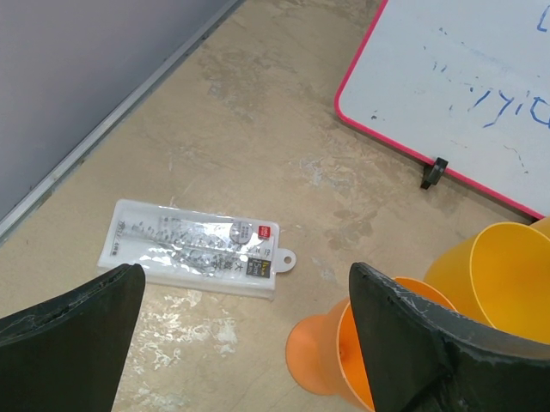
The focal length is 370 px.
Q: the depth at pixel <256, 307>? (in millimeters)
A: Roughly 368 mm from the viewpoint.
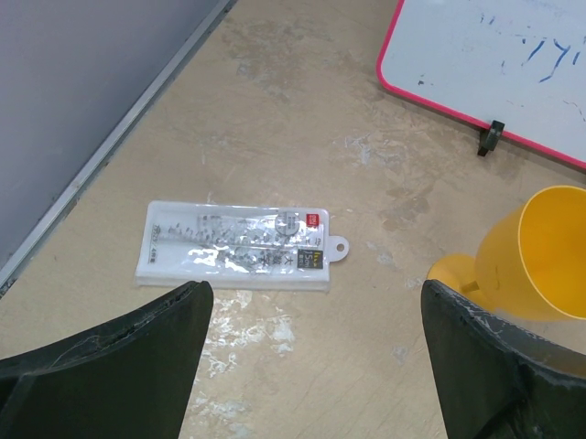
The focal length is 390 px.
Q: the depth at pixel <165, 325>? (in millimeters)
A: Roughly 111 mm from the viewpoint.
